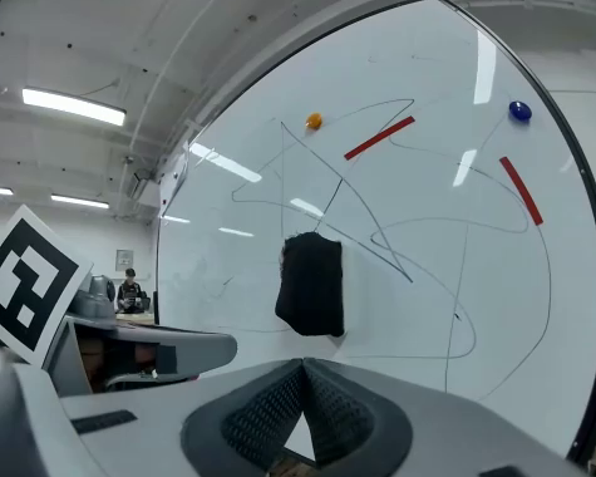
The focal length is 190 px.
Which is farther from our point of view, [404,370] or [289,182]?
[289,182]

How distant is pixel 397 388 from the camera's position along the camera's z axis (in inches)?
2.30

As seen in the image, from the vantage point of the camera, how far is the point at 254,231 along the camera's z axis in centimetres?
34.9

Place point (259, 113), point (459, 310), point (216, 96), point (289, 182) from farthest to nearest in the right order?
point (216, 96), point (259, 113), point (289, 182), point (459, 310)

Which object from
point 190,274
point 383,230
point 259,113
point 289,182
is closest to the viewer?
point 383,230

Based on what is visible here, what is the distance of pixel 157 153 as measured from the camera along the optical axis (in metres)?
2.754

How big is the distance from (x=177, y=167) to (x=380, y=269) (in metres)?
0.898

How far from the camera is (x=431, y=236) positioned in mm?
179

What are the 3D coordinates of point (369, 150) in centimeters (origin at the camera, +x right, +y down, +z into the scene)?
(9.5, -12.1, 24.0)

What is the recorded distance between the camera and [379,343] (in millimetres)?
187

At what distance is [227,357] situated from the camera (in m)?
0.119

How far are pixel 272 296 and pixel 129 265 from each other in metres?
4.591

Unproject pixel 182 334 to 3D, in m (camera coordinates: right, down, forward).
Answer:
(-0.078, 0.062, 0.106)

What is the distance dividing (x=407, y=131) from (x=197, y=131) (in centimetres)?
234.3

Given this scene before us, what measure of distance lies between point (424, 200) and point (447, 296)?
0.108 m

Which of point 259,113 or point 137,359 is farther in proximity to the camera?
point 259,113

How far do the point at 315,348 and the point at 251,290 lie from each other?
0.513ft

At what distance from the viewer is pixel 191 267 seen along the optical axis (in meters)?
0.499

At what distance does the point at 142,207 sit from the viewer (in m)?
3.558

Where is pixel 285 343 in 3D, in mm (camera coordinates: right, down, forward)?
(-20, 162, 265)

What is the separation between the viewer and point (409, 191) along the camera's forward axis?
0.659ft

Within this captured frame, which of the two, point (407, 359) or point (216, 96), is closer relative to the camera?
point (407, 359)

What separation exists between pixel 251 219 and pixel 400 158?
26.8 centimetres
